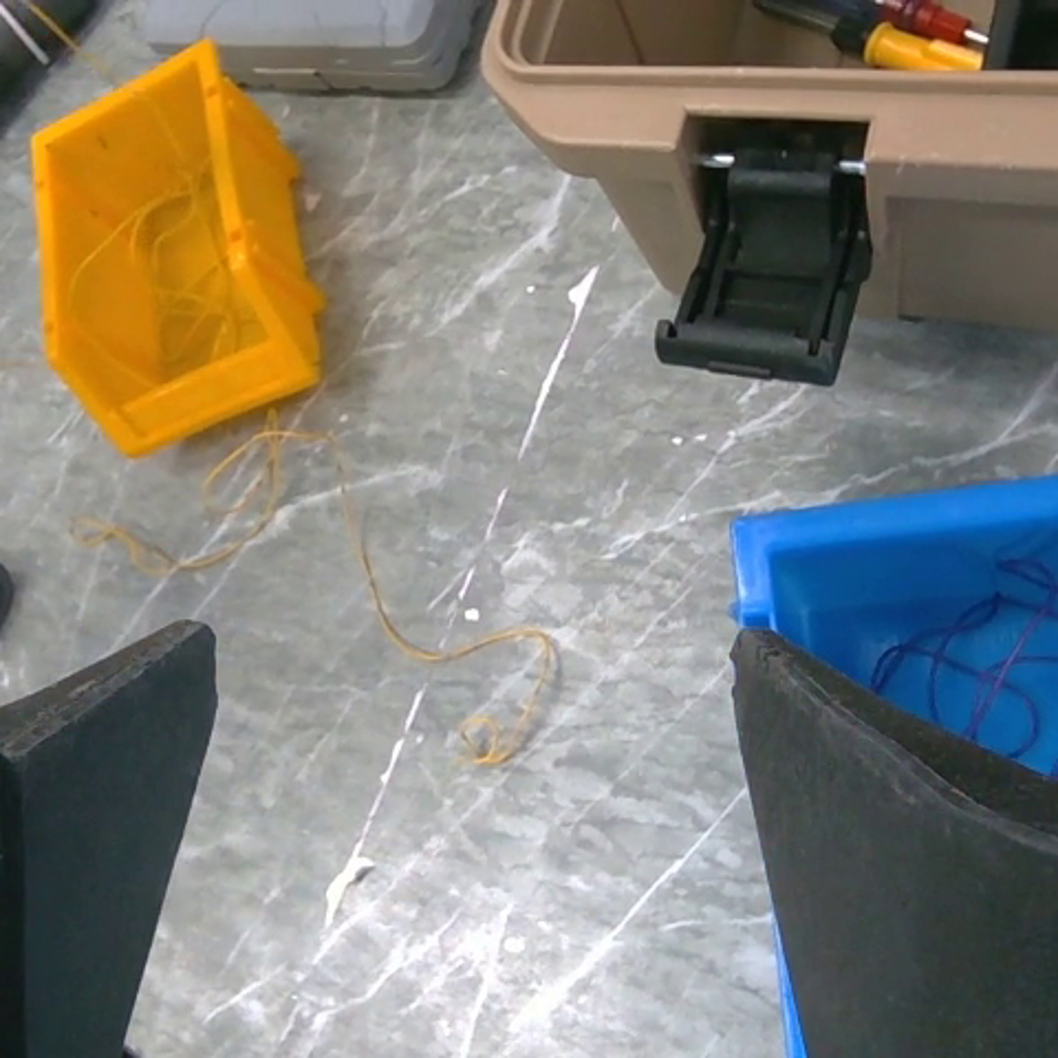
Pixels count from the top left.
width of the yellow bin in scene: 13.4 cm
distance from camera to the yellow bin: 55.0 cm
